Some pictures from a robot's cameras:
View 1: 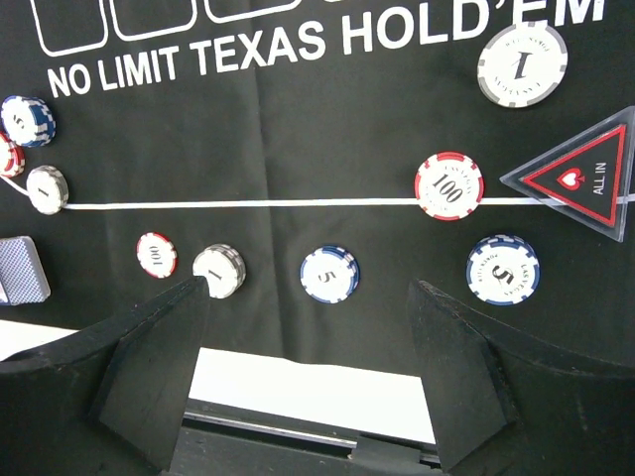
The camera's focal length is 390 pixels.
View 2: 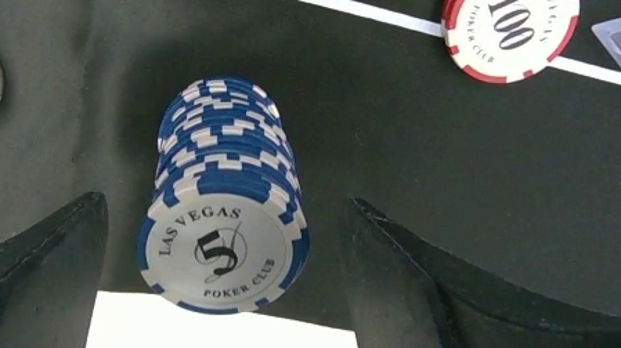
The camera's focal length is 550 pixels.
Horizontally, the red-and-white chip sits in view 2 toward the right.
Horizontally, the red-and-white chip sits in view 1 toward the right.
